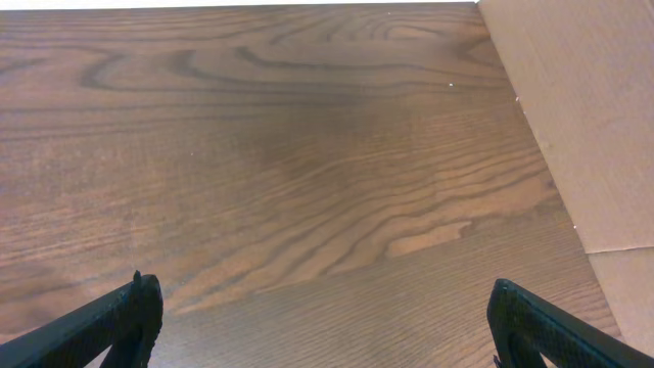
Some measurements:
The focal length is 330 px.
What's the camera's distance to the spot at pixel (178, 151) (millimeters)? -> 352
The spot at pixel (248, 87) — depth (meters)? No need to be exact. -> 0.39
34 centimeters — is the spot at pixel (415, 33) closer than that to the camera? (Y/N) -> N
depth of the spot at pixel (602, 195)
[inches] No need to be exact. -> 17
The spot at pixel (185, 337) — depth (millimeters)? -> 303
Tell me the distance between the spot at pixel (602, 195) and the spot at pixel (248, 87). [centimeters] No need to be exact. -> 46
